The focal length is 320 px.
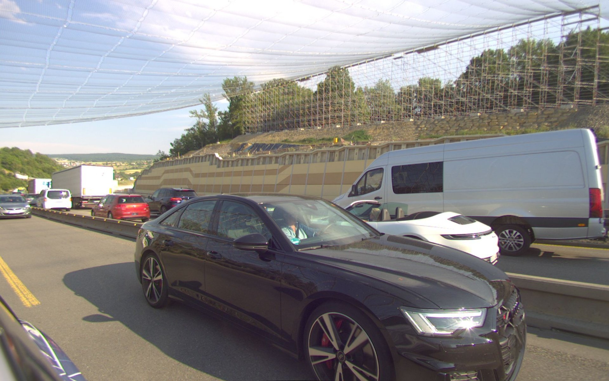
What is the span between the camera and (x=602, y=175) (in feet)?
20.0

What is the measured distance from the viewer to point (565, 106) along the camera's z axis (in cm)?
5793

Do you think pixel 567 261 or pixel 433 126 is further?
pixel 433 126

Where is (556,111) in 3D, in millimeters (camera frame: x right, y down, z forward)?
(46039, -13650, 56857)

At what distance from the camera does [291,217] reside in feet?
14.5

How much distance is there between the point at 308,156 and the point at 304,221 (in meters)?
70.0

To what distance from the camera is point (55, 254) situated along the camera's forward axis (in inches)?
302

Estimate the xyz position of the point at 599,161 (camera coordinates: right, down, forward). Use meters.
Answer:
(5.82, -0.52, 6.15)

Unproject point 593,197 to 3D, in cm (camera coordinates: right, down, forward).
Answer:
(567, 14, 610)

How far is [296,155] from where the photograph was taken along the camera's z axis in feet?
248

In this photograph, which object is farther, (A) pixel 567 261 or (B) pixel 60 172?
(B) pixel 60 172

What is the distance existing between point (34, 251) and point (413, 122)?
77720 millimetres

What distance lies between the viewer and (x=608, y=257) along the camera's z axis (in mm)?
6167

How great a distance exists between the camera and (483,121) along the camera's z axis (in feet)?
212

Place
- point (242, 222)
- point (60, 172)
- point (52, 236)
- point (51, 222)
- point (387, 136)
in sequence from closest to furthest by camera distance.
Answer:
point (242, 222) → point (52, 236) → point (51, 222) → point (60, 172) → point (387, 136)

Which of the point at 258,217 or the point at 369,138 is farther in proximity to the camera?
the point at 369,138

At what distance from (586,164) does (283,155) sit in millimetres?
72818

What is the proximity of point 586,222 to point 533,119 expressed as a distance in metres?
65.7

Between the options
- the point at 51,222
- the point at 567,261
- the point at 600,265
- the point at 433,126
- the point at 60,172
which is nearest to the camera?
the point at 600,265

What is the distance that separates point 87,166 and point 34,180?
3362cm

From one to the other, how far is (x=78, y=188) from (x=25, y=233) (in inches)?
796

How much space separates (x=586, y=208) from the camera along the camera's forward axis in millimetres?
6197

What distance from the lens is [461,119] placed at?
68224 mm
